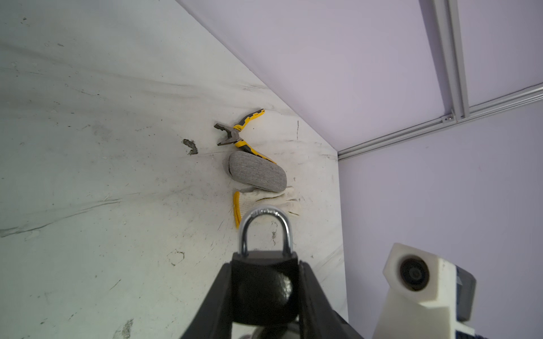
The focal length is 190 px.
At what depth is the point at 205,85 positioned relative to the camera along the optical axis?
1.298 feet

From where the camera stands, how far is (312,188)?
60.1cm

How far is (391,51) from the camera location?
458 mm

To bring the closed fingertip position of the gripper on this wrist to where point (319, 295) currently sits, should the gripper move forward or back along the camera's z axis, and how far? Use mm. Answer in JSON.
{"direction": "back", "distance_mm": 23}

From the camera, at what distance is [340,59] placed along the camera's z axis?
0.488m

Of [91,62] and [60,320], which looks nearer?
[60,320]

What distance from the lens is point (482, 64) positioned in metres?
0.450

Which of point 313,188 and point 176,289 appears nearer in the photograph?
point 176,289

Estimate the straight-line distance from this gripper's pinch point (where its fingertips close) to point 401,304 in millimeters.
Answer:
113

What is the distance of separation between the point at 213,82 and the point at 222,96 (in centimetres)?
3.0

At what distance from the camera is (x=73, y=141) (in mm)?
233

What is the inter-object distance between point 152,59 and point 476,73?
730 mm

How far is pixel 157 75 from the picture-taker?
32.8cm

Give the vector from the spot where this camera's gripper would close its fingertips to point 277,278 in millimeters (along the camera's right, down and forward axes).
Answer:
(6, -3, -8)

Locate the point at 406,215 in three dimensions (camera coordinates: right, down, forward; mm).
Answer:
(447, 147, 609)

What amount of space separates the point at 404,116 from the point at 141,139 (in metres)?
0.736

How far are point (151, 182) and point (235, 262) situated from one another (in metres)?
0.249

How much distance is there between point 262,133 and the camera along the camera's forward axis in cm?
48.9

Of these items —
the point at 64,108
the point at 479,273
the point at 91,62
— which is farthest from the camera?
the point at 479,273

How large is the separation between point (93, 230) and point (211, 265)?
167 mm

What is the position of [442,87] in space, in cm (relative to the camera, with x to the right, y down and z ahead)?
(48.3, -20.4, 52.3)

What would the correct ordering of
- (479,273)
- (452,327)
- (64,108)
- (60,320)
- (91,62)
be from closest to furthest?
1. (452,327)
2. (60,320)
3. (64,108)
4. (91,62)
5. (479,273)

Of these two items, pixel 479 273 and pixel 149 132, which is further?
pixel 479 273

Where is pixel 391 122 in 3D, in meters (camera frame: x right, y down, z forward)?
(0.433, -0.143, 0.661)

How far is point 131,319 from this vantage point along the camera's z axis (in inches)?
9.11

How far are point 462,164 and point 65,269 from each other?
86.3 cm

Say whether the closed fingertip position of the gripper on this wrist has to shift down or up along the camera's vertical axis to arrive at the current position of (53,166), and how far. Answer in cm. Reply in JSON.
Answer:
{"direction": "up", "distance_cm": 5.1}
